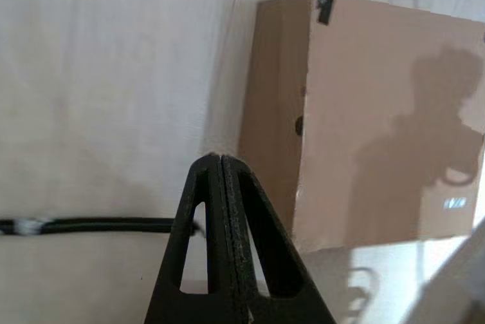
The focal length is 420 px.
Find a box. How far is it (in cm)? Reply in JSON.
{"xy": [373, 73], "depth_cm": 52.9}
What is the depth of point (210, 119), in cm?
61.7
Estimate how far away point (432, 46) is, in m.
0.55
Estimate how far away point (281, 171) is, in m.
0.55
